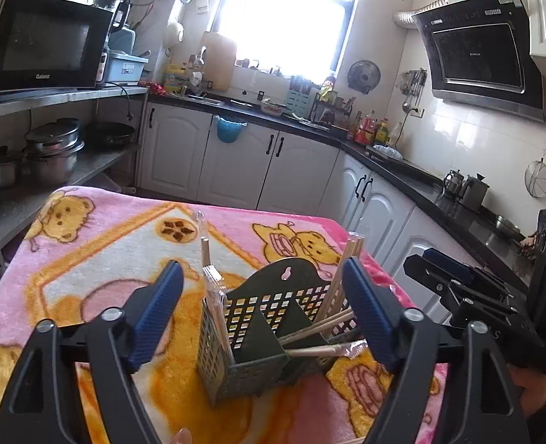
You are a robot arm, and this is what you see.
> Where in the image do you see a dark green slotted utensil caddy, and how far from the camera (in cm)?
<255, 326>, 26.0 cm
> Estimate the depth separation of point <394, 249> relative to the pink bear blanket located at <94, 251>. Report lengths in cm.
54.3
